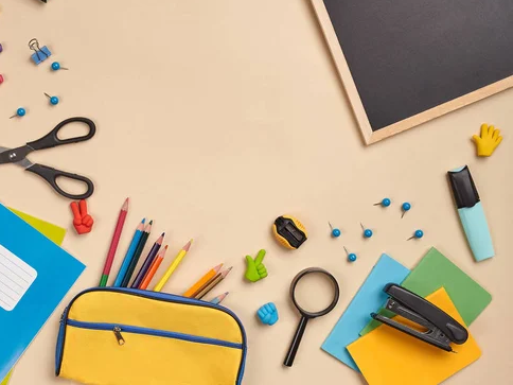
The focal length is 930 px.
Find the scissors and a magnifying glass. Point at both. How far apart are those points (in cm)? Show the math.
Scissors: pixel (30, 147), depth ≈ 109.9 cm
Magnifying glass: pixel (306, 312), depth ≈ 110.8 cm
Offset across the image ≈ 38.4 cm
Depth offset = 110.8 - 109.9 = 0.9 cm
Total distance = √(offset across the image² + depth offset²) = √(38.4² + 0.9²) = 38.4 cm
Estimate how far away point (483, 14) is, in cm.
110.0
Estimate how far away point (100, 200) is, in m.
1.114
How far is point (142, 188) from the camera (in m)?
1.115
